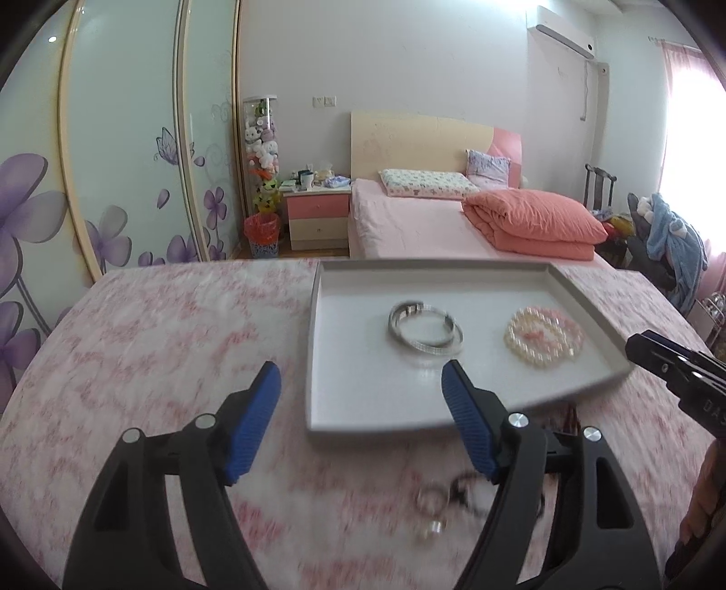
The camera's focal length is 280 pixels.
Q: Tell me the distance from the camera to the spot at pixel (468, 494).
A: About 0.137 meters from the camera.
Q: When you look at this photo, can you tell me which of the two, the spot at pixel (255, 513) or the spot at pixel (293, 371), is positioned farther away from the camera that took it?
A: Looks like the spot at pixel (293, 371).
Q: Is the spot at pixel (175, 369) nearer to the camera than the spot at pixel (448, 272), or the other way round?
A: The spot at pixel (175, 369) is nearer.
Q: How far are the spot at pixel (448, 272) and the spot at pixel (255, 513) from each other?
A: It comes to 0.316 meters.
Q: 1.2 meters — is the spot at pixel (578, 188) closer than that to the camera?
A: no
